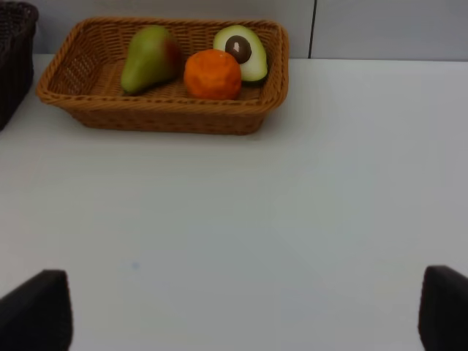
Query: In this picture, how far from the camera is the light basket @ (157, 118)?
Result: Roughly 533 mm from the viewpoint.
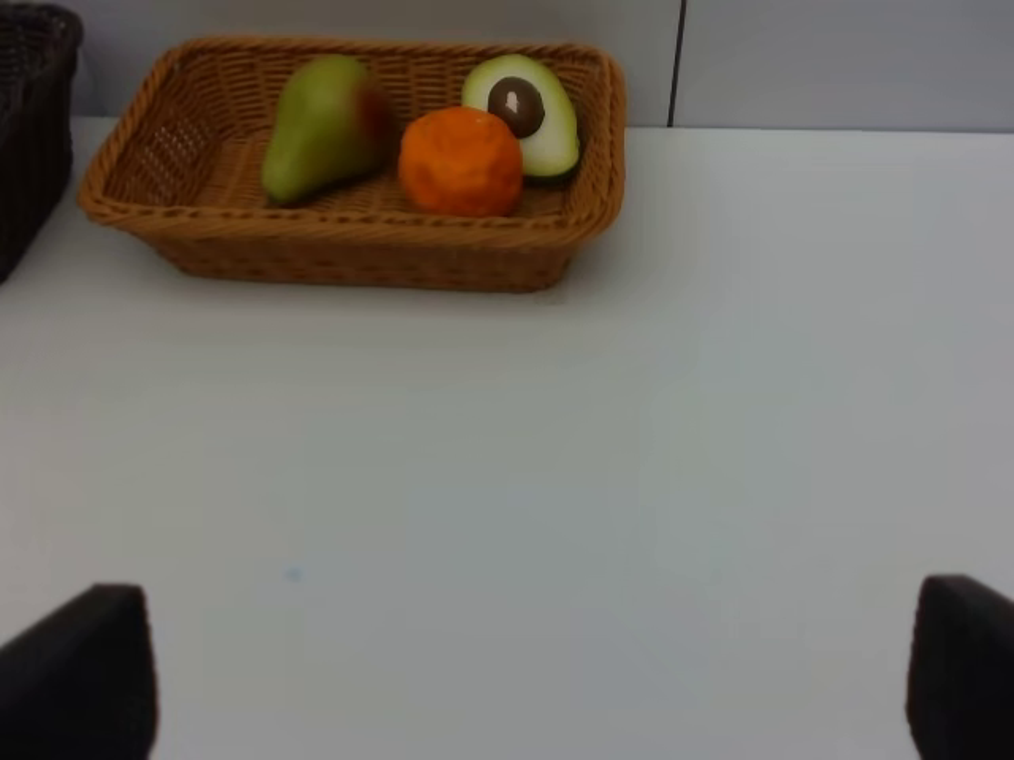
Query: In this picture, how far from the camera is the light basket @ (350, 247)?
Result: Roughly 522 mm from the viewpoint.
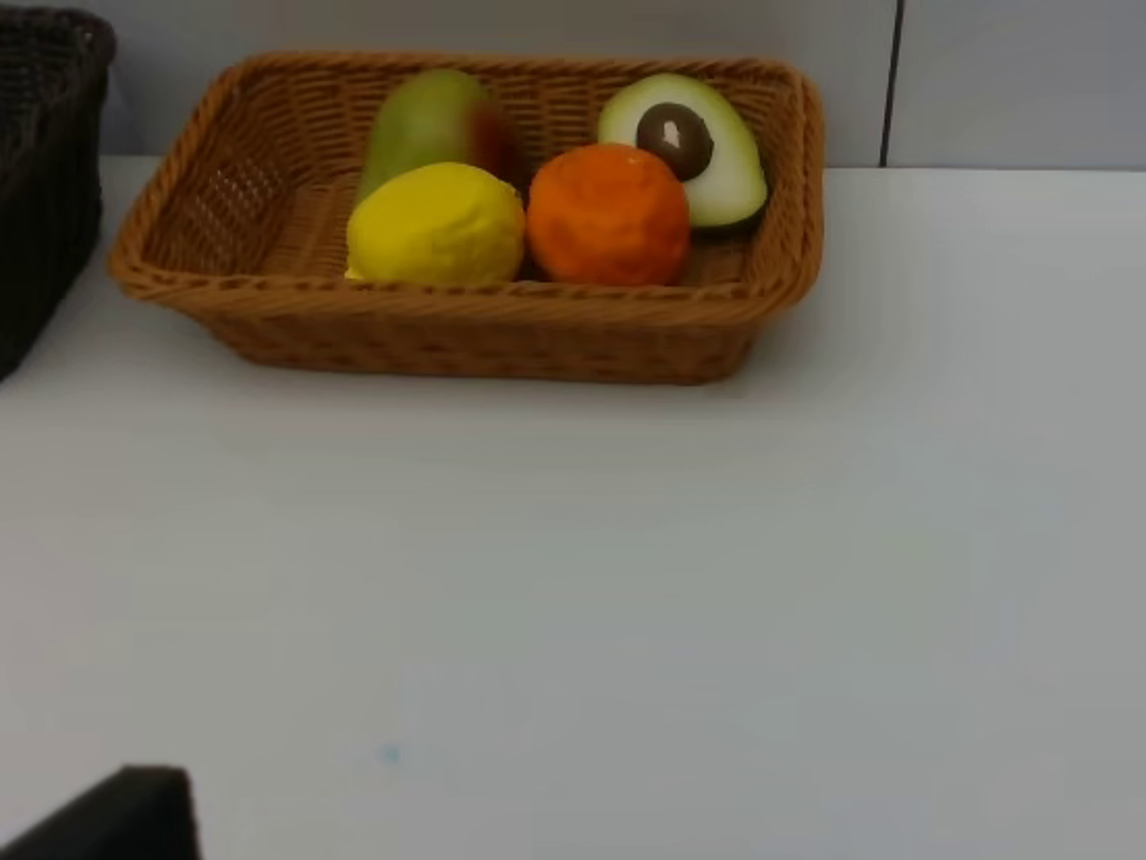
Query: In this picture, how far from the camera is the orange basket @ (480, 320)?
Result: Roughly 503 mm from the viewpoint.
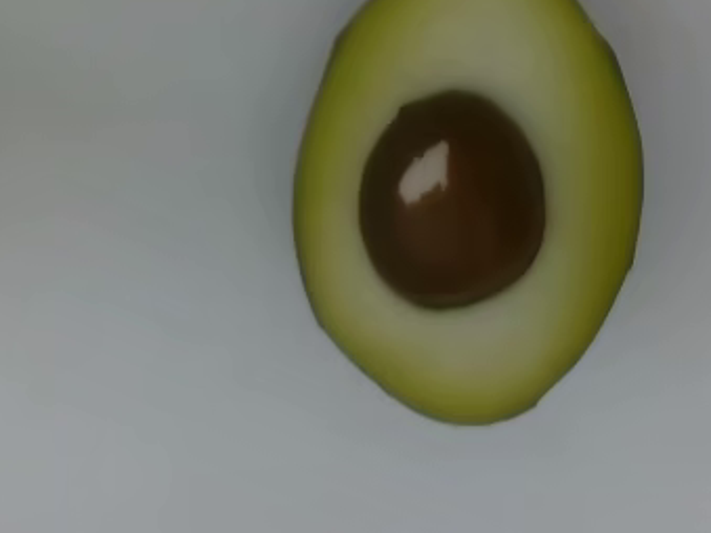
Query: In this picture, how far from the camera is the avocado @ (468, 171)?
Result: Roughly 227 mm from the viewpoint.
